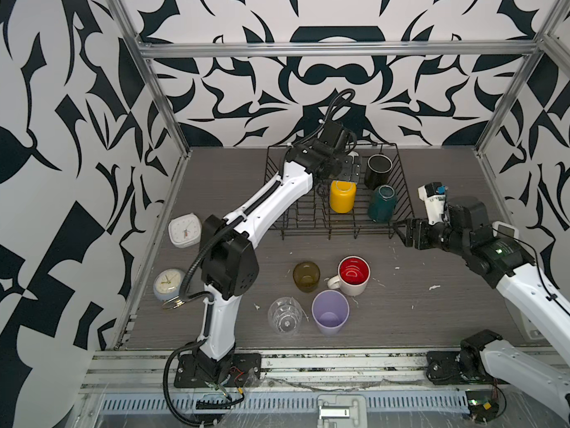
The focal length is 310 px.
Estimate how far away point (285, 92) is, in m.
1.094
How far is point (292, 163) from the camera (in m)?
0.610
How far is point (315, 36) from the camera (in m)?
0.945
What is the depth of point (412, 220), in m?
0.688
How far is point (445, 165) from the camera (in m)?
1.241
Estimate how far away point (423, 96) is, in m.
1.108
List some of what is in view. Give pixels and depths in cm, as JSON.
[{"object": "cream mug dark green outside", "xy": [384, 197], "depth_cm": 92.1}, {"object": "black mug", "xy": [379, 167], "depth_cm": 101.8}, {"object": "white mug red inside", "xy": [354, 274], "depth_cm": 89.6}, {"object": "olive green glass cup", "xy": [306, 275], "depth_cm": 89.5}]
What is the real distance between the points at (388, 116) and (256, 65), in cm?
50.8
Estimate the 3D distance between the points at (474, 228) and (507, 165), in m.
0.698
